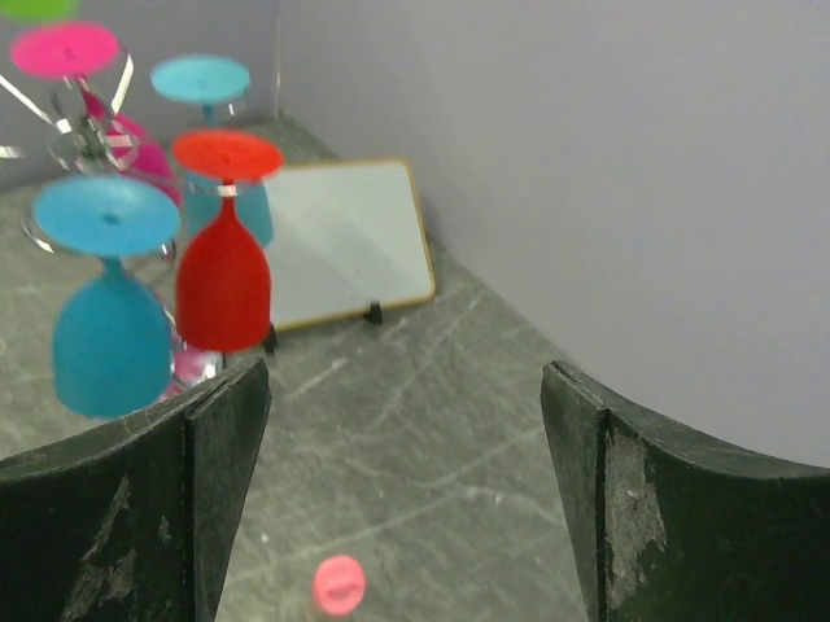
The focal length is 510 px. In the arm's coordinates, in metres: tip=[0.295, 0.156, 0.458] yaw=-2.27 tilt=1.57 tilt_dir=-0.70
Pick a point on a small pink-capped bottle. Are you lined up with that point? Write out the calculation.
Small pink-capped bottle: pixel (339, 590)
Spot straight below the gripper: (325, 587)
Offset right in the picture ≈ 0.011 m
Offset up in the picture ≈ -0.001 m
Picture right, in the arm's axes = (cos(yaw), sin(yaw)) = (cos(-2.27), sin(-2.27)) = (-0.644, -0.765)
Picture up, in the arm's axes = (-sin(yaw), cos(yaw)) = (0.765, -0.644)
Move = offset right · picture right + offset up · picture up = 0.011 · (-0.644, -0.765) + (-0.001) · (0.765, -0.644) = (-0.008, -0.008) m
Goal = tip + move = (0.295, 0.156) + (-0.008, -0.008) = (0.287, 0.148) m
Length of the move = √((-0.008)² + (-0.008)²) = 0.011 m
Lined up (within 0.02 m)? 0.011 < 0.02, so yes
